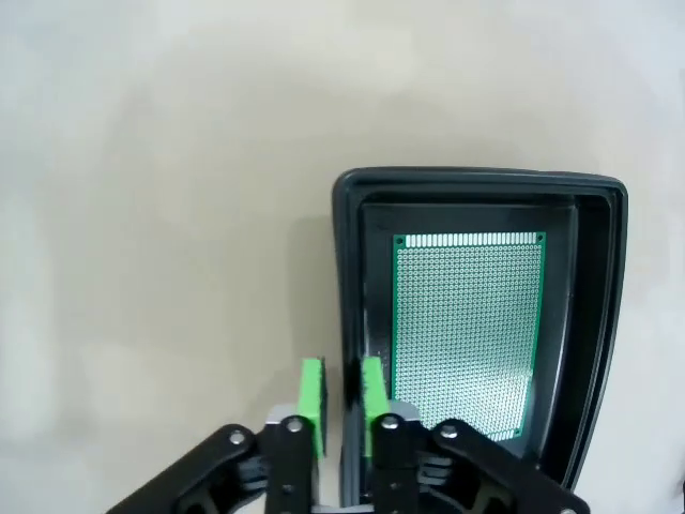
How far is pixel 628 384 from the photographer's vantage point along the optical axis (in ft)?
0.684

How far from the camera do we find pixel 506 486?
74mm

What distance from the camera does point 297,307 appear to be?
173 millimetres

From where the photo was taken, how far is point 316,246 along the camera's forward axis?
0.169 meters

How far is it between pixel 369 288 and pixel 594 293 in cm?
11.7

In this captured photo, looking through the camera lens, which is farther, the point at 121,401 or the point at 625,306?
the point at 625,306

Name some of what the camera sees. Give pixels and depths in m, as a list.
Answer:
- board [466,322]: 0.182 m

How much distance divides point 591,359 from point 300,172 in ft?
0.570

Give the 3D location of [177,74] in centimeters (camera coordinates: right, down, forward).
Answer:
(-7.5, -8.4, 14.8)

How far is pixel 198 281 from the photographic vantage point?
0.166m

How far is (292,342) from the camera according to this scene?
0.175 metres

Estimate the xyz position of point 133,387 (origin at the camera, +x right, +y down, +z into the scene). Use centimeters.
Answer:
(-10.8, 6.4, 17.1)

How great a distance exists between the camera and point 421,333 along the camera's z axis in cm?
18.0

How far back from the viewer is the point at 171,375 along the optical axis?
0.172 metres

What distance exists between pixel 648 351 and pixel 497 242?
161 millimetres

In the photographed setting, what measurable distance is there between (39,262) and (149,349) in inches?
2.99

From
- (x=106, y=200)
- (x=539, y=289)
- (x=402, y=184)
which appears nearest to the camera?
(x=402, y=184)

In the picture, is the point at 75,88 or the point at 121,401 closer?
the point at 75,88
